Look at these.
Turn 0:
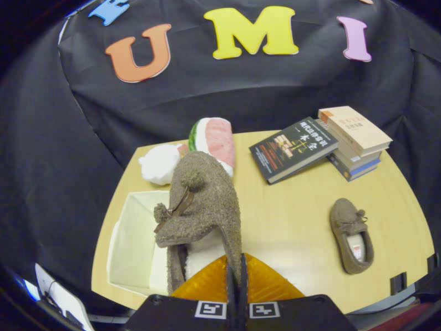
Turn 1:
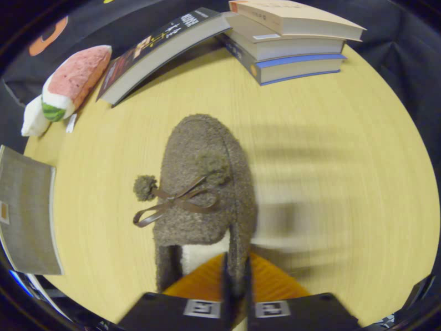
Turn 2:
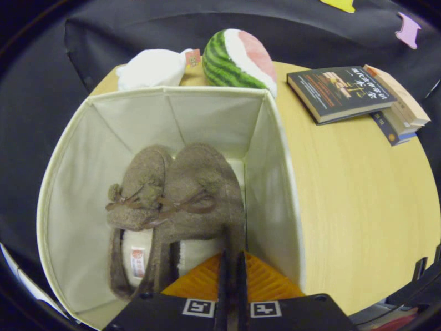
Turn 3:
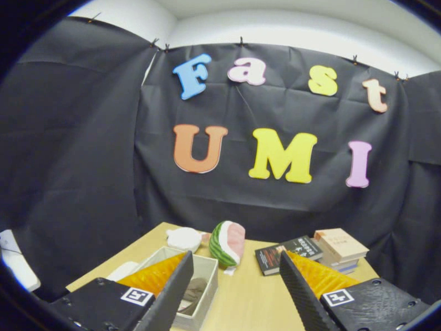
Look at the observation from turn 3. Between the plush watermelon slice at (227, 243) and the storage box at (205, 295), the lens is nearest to the storage box.
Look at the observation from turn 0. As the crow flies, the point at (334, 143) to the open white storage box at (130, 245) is 26.2 inches.
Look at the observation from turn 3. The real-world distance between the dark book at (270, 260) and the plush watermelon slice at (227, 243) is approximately 7.6 inches.
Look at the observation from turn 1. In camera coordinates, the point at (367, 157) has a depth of 6.4 inches.
